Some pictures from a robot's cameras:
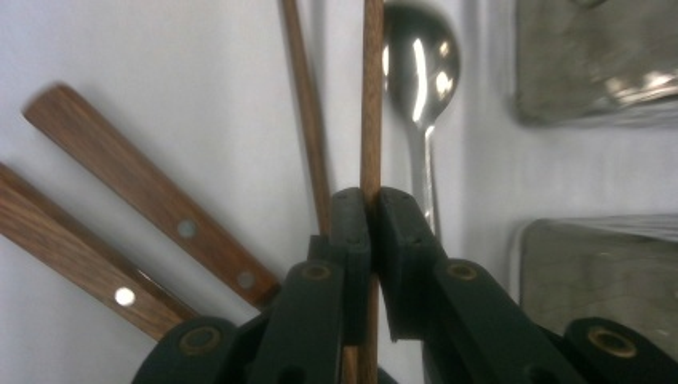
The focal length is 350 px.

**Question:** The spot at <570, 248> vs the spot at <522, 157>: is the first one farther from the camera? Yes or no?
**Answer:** No

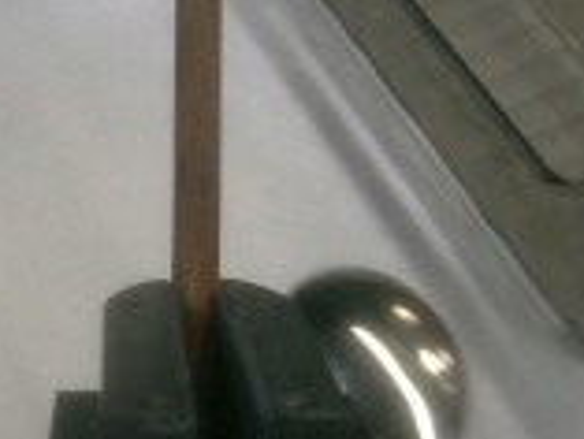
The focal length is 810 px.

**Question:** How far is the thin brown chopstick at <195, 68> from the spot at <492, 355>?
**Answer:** Around 0.139 m

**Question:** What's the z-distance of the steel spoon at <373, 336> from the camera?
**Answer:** Around 0.204 m

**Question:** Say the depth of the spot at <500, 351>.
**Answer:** Around 0.207 m

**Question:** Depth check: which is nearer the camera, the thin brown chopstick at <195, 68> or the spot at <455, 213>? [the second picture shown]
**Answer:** The thin brown chopstick at <195, 68>

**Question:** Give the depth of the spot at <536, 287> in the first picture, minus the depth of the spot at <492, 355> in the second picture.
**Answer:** -0.066 m

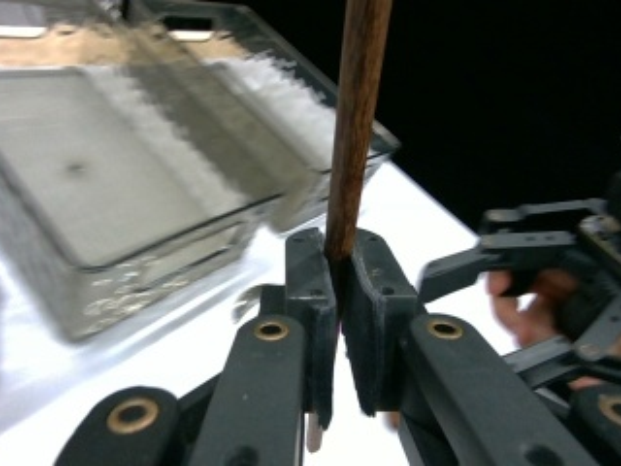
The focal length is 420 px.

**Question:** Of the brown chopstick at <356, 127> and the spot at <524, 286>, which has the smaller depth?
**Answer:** The brown chopstick at <356, 127>

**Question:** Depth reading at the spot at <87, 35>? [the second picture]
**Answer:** Around 0.236 m

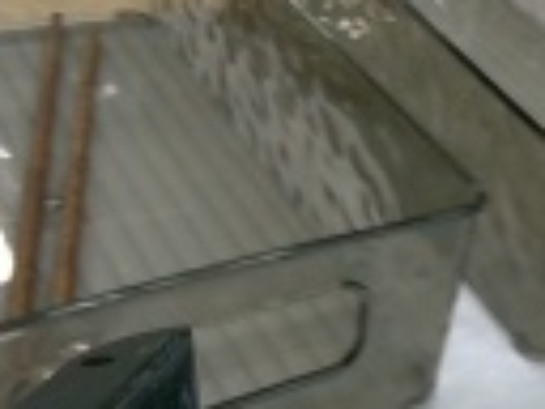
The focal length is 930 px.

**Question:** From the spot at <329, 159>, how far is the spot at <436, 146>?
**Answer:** Around 0.067 m

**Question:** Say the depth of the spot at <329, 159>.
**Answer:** Around 0.312 m

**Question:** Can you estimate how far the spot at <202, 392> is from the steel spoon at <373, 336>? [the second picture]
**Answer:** Around 0.116 m

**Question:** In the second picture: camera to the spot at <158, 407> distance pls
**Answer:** Around 0.073 m

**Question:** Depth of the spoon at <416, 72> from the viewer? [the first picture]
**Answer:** Around 0.141 m

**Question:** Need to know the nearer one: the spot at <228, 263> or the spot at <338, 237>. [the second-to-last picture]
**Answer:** The spot at <338, 237>

